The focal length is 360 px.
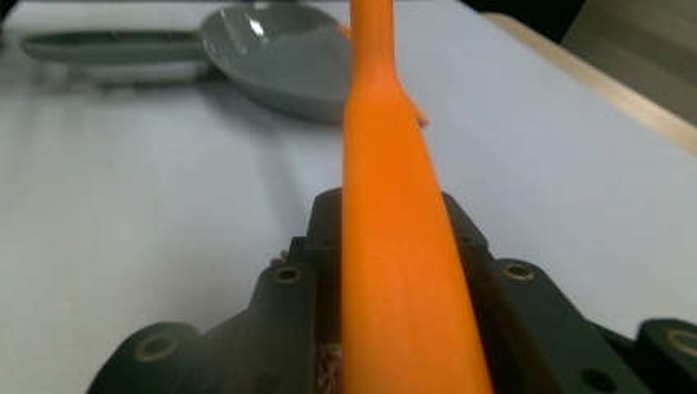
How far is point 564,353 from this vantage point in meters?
0.050

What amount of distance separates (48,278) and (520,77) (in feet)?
1.238

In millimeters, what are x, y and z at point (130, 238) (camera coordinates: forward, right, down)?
(171, -105, 21)

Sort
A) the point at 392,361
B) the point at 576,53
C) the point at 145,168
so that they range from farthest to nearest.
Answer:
1. the point at 576,53
2. the point at 145,168
3. the point at 392,361

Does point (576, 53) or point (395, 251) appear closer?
point (395, 251)

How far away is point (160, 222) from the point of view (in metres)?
0.180

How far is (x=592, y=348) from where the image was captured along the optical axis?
0.051 metres

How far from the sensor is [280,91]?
0.229m

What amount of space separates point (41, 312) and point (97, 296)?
0.76 inches

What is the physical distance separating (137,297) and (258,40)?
0.828 feet

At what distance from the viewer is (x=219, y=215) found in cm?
18.7

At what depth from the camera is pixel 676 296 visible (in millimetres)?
179

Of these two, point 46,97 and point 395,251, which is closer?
point 395,251

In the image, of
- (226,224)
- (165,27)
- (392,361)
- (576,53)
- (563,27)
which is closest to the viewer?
(392,361)

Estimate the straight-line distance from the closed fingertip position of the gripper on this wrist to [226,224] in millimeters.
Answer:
101

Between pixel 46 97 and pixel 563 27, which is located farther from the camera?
pixel 563 27

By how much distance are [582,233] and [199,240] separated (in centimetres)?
20.9

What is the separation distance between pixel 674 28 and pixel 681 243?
50.60 inches

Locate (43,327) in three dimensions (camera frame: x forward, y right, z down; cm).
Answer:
(13.9, -11.9, 5.2)

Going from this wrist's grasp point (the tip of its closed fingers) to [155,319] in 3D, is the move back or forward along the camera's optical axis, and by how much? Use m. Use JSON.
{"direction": "forward", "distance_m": 0.033}

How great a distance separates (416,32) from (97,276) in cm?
37.1

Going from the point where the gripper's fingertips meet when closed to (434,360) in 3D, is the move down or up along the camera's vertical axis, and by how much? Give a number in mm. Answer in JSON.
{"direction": "down", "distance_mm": 20}

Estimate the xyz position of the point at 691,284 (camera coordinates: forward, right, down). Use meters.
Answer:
(0.185, 0.179, 0.046)

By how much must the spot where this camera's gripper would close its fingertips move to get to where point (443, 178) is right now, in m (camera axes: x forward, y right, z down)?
(0.113, 0.051, -0.018)

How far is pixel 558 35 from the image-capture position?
108.1 centimetres

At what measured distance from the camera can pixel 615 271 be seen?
7.33 inches

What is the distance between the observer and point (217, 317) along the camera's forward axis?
149 millimetres
